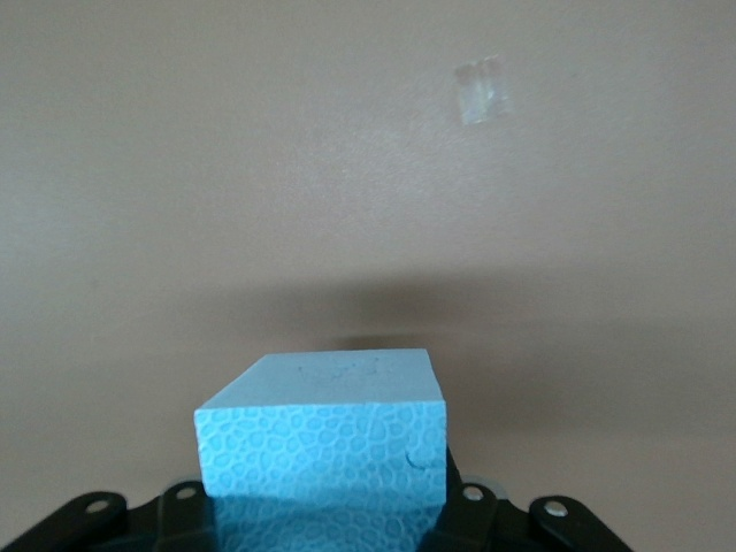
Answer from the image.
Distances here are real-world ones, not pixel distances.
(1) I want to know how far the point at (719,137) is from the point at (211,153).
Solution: 0.254 metres
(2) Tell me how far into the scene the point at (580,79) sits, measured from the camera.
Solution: 0.215 metres
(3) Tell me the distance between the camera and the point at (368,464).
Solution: 0.109 metres
